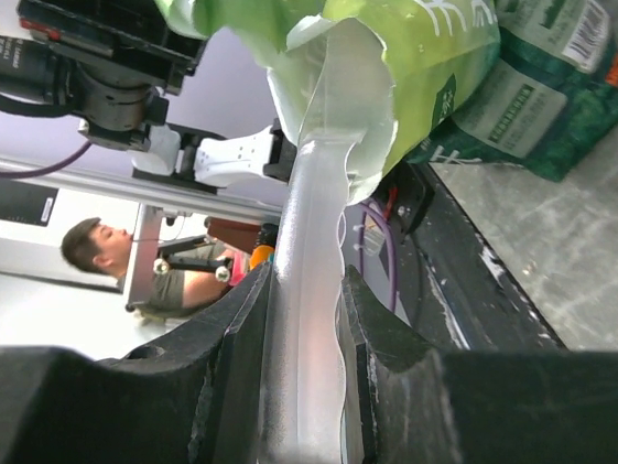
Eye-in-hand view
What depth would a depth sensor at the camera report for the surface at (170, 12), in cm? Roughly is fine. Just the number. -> 18
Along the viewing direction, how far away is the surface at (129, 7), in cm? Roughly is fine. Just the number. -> 26
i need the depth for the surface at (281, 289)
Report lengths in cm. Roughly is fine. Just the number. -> 14
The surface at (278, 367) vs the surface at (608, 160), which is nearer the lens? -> surface at (278, 367)
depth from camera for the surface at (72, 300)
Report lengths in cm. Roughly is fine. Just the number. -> 284
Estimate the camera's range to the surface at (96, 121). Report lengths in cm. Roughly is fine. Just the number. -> 36
